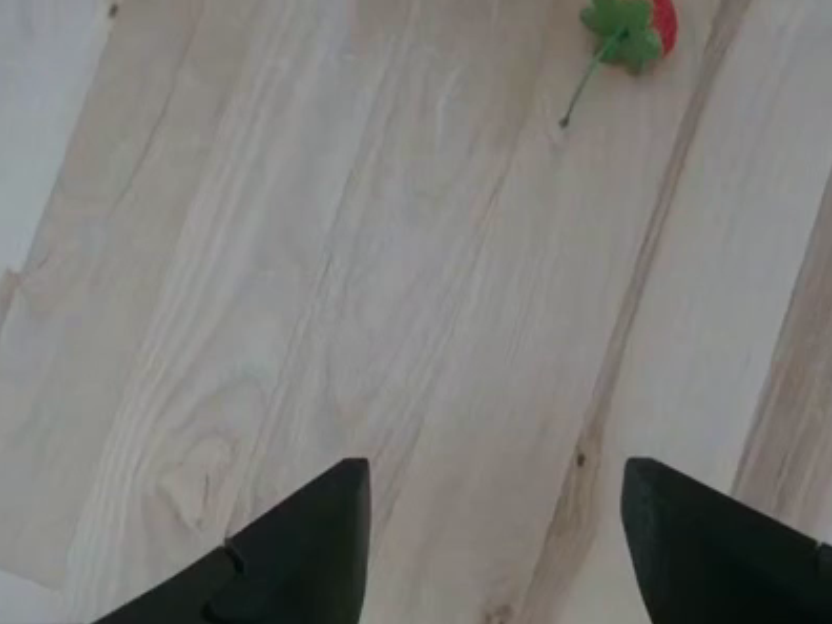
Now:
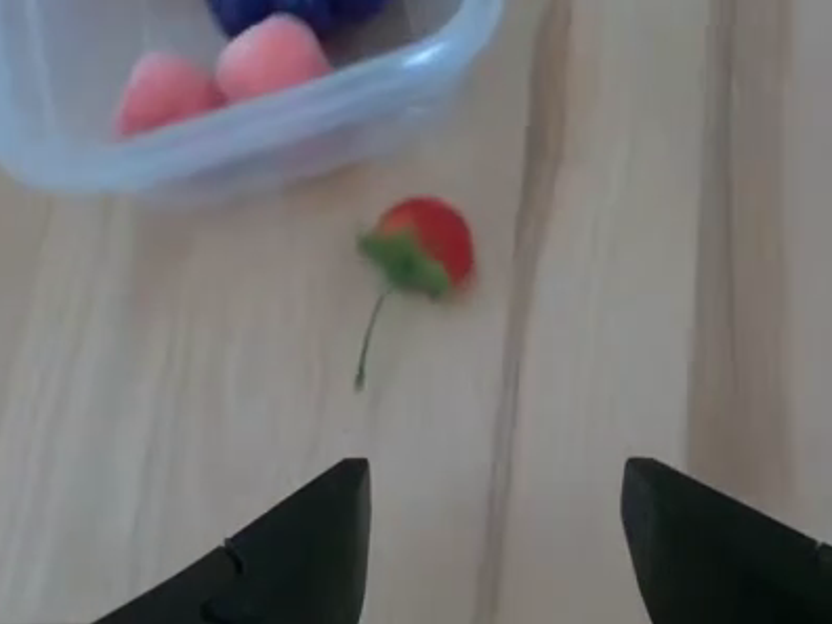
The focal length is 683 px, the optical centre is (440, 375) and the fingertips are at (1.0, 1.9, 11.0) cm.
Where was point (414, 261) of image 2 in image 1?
[635, 26]
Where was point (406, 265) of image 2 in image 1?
[625, 31]
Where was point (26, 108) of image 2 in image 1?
out of view
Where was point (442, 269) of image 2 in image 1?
[658, 37]
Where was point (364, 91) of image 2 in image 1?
out of view
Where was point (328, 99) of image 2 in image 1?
out of view
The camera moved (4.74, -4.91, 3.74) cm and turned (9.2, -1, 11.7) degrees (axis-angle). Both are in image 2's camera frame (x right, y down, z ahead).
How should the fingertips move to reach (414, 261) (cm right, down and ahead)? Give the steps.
Match in image 1: (635, 26)
Lens distortion: small
Corrected for the turn = (635, 26) rotated by (-9.2, 1, -11.7) degrees = (575, 123)
Parallax in x = 575 - 414 = 161 px
Pixels from centre = 575 - 440 = 135 px
Depth = (focal length · move right - pixels from centre · move ahead) / parallax = (683 · 4.74 - 135 · 3.74) / 161 = (3237.42 - 504.9) / 161 = 2732.52 / 161 = 17.0 cm
Right of the camera = (x - centre x) · depth / focal length = (414 - 440) · 17.0 / 683 = -0.6 cm
Down from the camera = (y - centre y) · depth / focal length = (261 - 375) · 17.0 / 683 = -2.8 cm
Offset = (right, down, depth) - fingertips = (-0.6, -2.8, 17.0) - (1.0, 1.9, 11.0) = (-1.6, -4.7, 6.0) cm
Between the fingers? no
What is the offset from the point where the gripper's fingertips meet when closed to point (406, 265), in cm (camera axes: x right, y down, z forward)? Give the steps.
Match in image 1: (625, 31)
Lens distortion: small
Corrected for the turn = (625, 31) rotated by (-9.2, 1, -11.7) degrees = (567, 129)
Parallax in x = 567 - 406 = 161 px
Pixels from centre = 567 - 440 = 127 px
Depth = (focal length · move right - pixels from centre · move ahead) / parallax = (683 · 4.74 - 127 · 3.74) / 161 = (3237.42 - 474.98) / 161 = 2762.44 / 161 = 17.2 cm
Right of the camera = (x - centre x) · depth / focal length = (406 - 440) · 17.2 / 683 = -0.9 cm
Down from the camera = (y - centre y) · depth / focal length = (265 - 375) · 17.2 / 683 = -2.8 cm
Offset = (right, down, depth) - fingertips = (-0.9, -2.8, 17.2) - (1.0, 1.9, 11.0) = (-1.9, -4.7, 6.2) cm
Between the fingers? no
